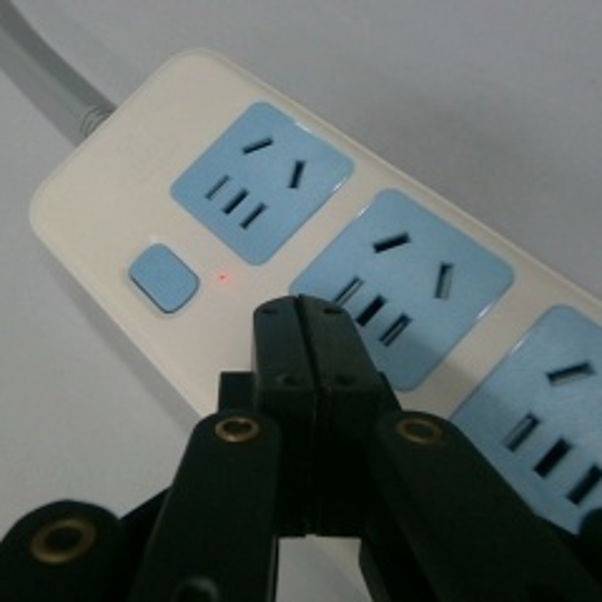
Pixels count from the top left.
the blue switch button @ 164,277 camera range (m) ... 0.13
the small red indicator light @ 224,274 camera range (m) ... 0.12
